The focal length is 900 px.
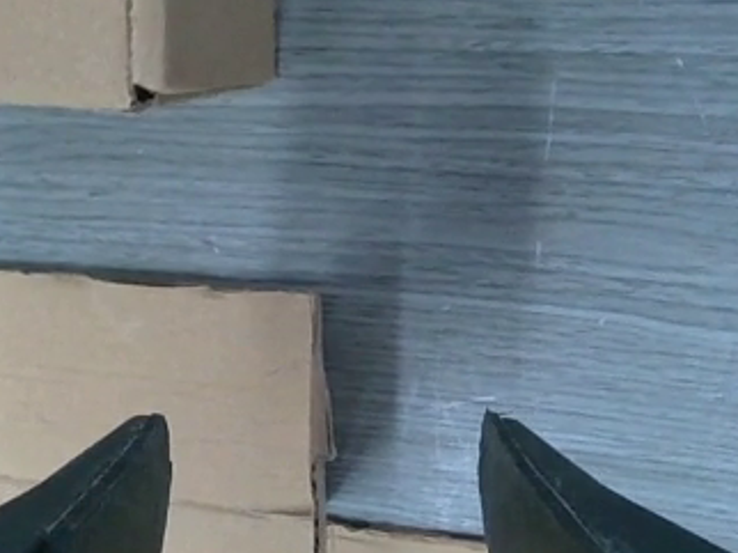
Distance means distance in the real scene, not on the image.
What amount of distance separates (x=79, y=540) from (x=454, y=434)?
0.416ft

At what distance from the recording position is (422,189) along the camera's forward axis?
0.198 metres

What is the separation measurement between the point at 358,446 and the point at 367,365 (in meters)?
0.021

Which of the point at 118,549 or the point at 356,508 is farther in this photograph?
the point at 356,508

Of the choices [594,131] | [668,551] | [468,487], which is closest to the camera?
[668,551]

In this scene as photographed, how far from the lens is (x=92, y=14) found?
0.140m

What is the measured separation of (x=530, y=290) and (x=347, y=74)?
0.201 ft

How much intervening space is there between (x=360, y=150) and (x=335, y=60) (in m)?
0.020

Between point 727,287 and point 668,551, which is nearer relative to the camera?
point 668,551

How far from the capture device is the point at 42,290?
0.725ft

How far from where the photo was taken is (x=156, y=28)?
0.138m

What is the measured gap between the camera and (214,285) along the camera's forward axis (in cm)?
21.3

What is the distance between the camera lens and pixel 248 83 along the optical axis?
0.181 metres

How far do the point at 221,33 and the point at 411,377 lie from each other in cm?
9.0

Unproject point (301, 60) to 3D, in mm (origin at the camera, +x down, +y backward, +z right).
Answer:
(-46, -197, -15)

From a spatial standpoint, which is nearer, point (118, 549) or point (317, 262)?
point (118, 549)

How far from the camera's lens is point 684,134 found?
0.186 m

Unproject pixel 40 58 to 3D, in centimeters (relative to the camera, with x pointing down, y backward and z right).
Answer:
(-3.5, -14.3, -5.3)

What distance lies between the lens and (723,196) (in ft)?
0.613

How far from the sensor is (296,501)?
222mm

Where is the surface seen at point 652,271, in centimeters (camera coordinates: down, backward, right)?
(-0.1, -19.3, 6.0)

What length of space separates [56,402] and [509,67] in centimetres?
13.9

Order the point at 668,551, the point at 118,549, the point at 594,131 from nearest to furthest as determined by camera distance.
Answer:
the point at 668,551 < the point at 118,549 < the point at 594,131
